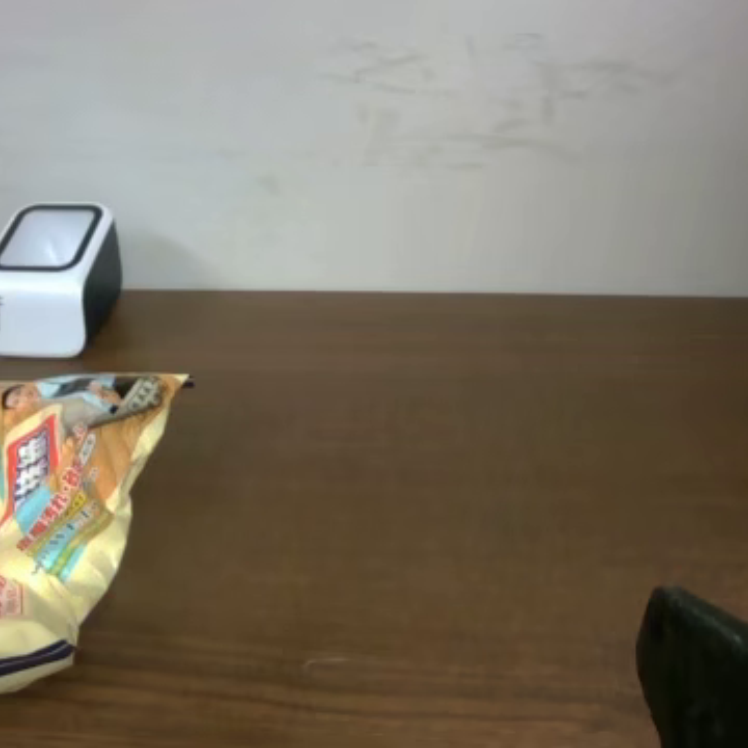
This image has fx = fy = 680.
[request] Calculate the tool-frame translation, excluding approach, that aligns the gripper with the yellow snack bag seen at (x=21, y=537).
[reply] 5.3 in left, then 5.0 in down
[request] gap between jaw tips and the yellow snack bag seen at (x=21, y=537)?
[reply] 10.1 in
